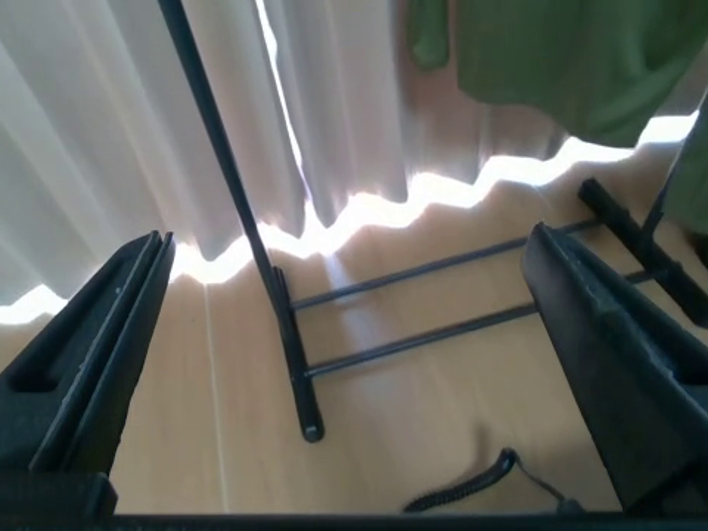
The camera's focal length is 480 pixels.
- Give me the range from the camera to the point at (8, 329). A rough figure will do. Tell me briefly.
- The z-distance from the camera to the point at (8, 329) is 41 inches.
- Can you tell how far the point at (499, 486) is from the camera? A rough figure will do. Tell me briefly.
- From the viewpoint of this photo, the point at (499, 486) is 31 inches away.
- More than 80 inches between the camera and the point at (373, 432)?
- Nope.
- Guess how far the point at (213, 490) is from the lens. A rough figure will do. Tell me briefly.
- The camera is separated from the point at (213, 490) by 32 inches.
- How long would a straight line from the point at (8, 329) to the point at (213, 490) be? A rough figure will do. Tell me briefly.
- Going straight from the point at (8, 329) to the point at (213, 490) covers 26 inches.
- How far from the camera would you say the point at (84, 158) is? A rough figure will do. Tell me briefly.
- The camera is separated from the point at (84, 158) by 31 inches.
